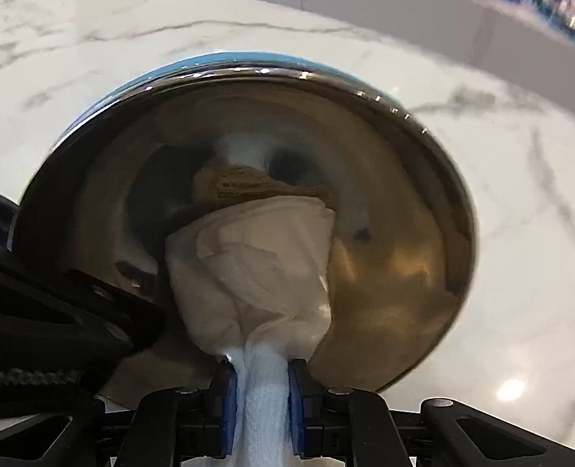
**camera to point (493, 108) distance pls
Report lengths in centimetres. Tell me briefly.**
The distance between the lens and point (493, 108) is 37.9 cm.

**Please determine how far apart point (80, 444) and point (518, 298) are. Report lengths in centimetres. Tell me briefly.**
The actual distance between point (80, 444) and point (518, 298) is close to 23.0 cm.

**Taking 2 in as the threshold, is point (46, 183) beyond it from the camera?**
yes

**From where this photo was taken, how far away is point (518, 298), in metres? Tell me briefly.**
Looking through the camera, point (518, 298) is about 0.229 m away.

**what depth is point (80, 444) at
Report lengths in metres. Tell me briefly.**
Point (80, 444) appears at a camera distance of 0.067 m.

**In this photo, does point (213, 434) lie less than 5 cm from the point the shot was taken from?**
no

